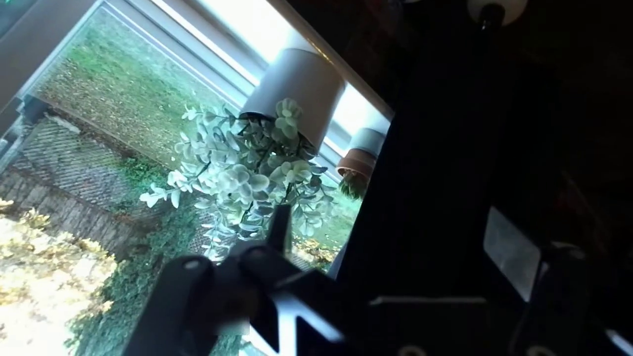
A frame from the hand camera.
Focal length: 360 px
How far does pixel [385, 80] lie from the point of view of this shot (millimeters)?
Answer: 483 millimeters
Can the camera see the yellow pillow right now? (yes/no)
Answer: no
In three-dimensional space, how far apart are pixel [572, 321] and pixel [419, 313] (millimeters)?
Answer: 32 millimeters
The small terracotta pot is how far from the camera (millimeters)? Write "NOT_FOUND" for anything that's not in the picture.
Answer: 473 millimeters
